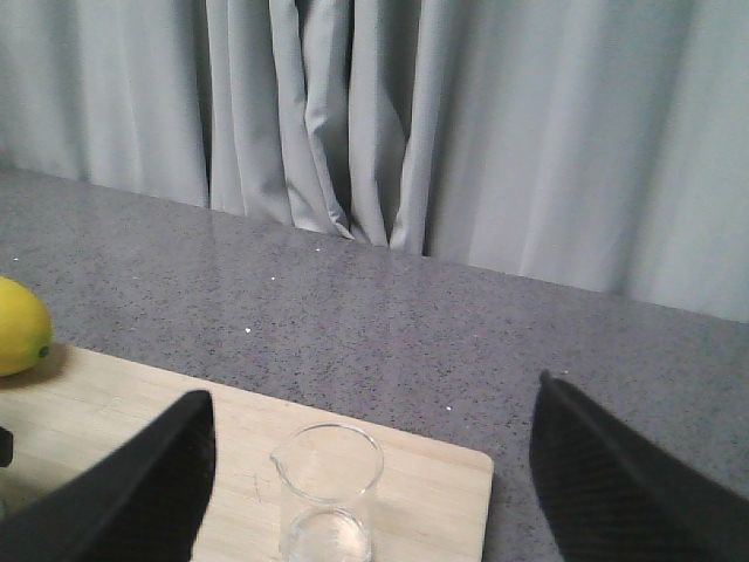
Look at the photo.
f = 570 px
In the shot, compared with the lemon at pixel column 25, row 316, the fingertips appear lower.
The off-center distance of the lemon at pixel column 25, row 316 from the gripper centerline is 22 centimetres left.
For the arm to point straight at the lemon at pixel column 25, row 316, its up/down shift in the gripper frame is 9 centimetres down.
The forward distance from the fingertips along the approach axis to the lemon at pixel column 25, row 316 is 24 centimetres.
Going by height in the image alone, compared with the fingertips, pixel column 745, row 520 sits lower.
